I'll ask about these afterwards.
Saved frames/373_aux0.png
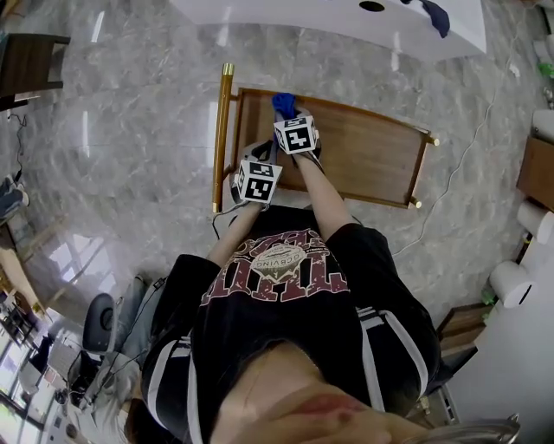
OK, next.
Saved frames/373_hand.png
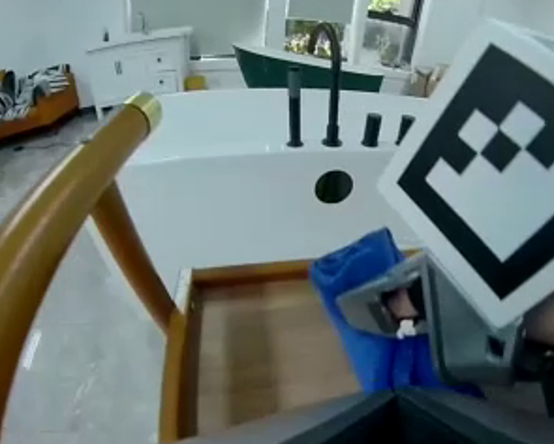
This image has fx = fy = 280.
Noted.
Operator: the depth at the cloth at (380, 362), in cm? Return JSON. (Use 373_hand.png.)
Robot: {"result_cm": 14.4}
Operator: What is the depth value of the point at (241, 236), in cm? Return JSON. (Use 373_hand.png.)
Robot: {"result_cm": 84.6}
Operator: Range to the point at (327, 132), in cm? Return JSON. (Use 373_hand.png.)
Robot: {"result_cm": 71.5}
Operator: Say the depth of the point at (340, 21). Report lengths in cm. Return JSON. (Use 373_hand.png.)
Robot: {"result_cm": 304.2}
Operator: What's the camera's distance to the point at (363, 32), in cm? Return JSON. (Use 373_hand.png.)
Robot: {"result_cm": 306.1}
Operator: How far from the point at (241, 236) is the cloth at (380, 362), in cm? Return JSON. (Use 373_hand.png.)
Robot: {"result_cm": 71.9}
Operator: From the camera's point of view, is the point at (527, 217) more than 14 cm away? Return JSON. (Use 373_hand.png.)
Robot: {"result": false}
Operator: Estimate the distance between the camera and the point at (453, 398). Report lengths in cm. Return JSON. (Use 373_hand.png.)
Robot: {"result_cm": 5.9}
